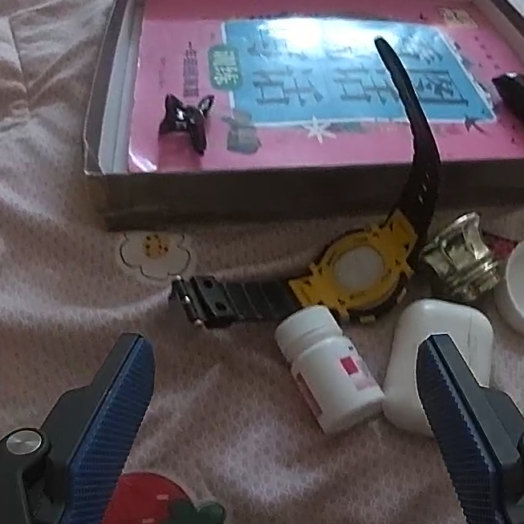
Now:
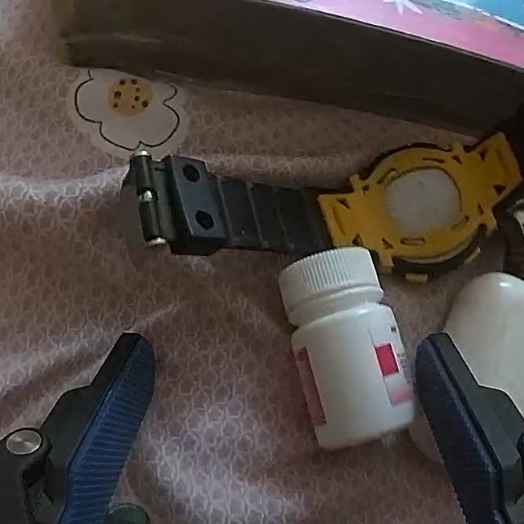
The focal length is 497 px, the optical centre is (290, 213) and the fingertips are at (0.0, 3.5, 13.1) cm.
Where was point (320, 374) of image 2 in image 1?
[312, 386]
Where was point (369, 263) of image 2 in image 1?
[328, 314]
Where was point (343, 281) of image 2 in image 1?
[312, 326]
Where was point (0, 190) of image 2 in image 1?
[93, 316]
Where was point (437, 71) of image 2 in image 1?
[352, 182]
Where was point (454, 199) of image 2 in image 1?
[379, 261]
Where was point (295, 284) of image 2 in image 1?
[284, 336]
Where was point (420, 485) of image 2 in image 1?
[404, 451]
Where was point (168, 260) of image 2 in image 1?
[204, 338]
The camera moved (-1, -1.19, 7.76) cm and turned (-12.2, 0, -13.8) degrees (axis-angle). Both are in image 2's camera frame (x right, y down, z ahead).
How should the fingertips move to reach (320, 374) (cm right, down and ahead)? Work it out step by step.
Same point in image 1: (312, 386)
Lens distortion: small
With the camera's turn undone = (312, 386) rotated by (12.2, 0, 13.8) degrees = (283, 275)
Shift in y = 275 - 374 = -99 px
Pixels from centre = 275 - 213 = 62 px
Depth = (focal length * move down - pixels from centre * move ahead) / shift = (497 * (-1.19) - 62 * 7.76) / (-99) = (-591.43 - 481.12) / (-99) = -1072.55 / (-99) = 10.8 cm
Right of the camera = (x - centre x) * depth / focal length = (320 - 290) * 10.8 / 497 = 0.7 cm
Down from the camera = (y - centre y) * depth / focal length = (374 - 213) * 10.8 / 497 = 3.5 cm
From the fingertips = (right, down, depth) - fingertips = (0.7, 3.5, 10.8) - (0.0, 3.5, 13.1) = (0.7, 0.0, -2.3) cm
Is that point where the fingertips would close? yes
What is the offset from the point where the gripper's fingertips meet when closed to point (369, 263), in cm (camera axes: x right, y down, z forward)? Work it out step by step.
Same point in image 1: (328, 314)
Lens distortion: small
With the camera's turn undone = (328, 314) rotated by (12.2, 0, 13.8) degrees = (315, 214)
Shift in x = 315 - 369 = -54 px
Pixels from centre = 315 - 290 = 25 px
Depth = (focal length * move right - pixels from centre * move ahead) / shift = (497 * (-1) - 25 * 7.76) / (-54) = (-497 - 194) / (-54) = -691 / (-54) = 12.8 cm
Right of the camera = (x - centre x) * depth / focal length = (369 - 290) * 12.8 / 497 = 2.0 cm
Down from the camera = (y - centre y) * depth / focal length = (263 - 213) * 12.8 / 497 = 1.3 cm
From the fingertips = (right, down, depth) - fingertips = (2.0, 1.3, 12.8) - (0.0, 3.5, 13.1) = (2.0, -2.2, -0.3) cm
Is that point where the fingertips would close? no
